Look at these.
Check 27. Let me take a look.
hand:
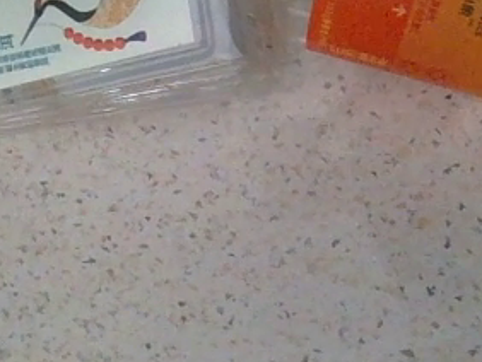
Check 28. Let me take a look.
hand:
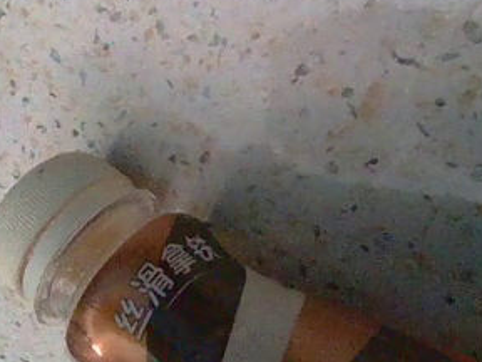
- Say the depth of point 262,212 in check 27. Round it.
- 23 cm, roughly.
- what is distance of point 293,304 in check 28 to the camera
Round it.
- Roughly 12 cm from the viewpoint.
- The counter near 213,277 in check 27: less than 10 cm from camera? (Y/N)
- N
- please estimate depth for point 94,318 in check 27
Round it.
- Looks like 26 cm.
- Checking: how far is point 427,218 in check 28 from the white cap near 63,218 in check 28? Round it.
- Roughly 7 cm in a straight line.
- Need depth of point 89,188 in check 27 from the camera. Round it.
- It's about 25 cm away.
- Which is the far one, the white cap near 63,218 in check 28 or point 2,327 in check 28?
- Point 2,327 in check 28 is deeper.
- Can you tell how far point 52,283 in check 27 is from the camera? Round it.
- It's 26 cm away.
